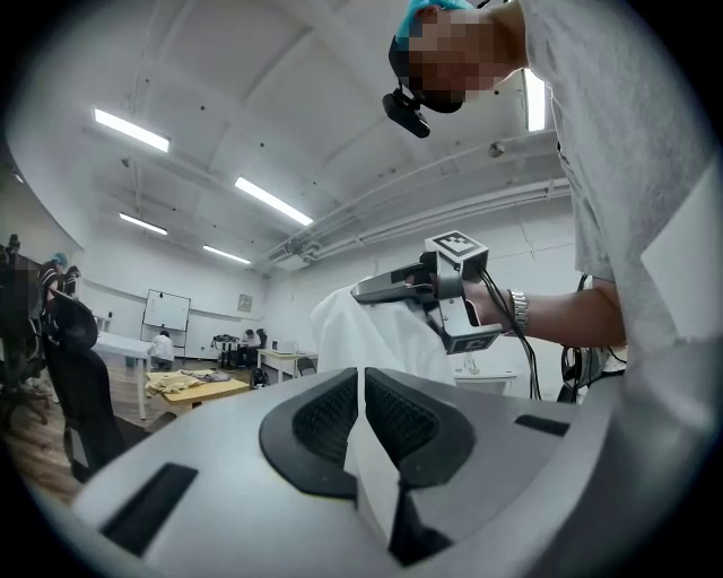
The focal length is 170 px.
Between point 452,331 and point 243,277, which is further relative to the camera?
point 243,277

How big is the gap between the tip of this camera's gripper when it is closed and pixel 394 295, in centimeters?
12.5

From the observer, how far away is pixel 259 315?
550.2cm

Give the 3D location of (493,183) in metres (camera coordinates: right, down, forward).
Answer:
(2.148, -1.665, 2.081)

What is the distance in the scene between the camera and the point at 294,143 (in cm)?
203.0

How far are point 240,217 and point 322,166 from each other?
2.298 meters

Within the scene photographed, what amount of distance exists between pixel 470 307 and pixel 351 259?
3.600m

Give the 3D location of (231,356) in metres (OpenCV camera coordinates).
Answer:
(-3.765, 2.048, 4.110)

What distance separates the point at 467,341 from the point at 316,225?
4.032 metres

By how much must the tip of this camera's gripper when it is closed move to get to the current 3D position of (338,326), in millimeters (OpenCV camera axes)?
(-36, -1, 109)

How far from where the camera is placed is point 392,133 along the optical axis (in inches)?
78.01

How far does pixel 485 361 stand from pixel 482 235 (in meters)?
1.859

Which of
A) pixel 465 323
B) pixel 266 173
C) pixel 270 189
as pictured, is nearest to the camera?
pixel 465 323

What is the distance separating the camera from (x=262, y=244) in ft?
14.210

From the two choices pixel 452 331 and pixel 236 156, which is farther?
pixel 236 156

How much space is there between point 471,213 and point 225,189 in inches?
164.88

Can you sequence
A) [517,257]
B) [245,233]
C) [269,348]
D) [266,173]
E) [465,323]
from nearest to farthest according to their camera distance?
[465,323]
[517,257]
[266,173]
[245,233]
[269,348]

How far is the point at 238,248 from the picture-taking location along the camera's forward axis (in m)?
4.370

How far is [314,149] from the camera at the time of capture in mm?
2165

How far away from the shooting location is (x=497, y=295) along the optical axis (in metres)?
0.183

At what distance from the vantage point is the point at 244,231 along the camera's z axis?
3768mm

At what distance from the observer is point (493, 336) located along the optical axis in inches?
6.09

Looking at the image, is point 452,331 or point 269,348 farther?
point 269,348

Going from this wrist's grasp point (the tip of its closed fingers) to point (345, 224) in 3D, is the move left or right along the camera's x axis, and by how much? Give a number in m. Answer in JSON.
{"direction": "left", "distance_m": 0.297}

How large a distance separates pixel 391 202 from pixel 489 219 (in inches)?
66.11

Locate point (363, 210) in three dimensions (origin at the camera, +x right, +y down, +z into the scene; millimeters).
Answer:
(72, -1508, 3208)

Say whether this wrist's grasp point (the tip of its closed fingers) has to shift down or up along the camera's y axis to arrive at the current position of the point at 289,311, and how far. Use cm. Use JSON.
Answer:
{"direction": "down", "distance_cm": 63.9}
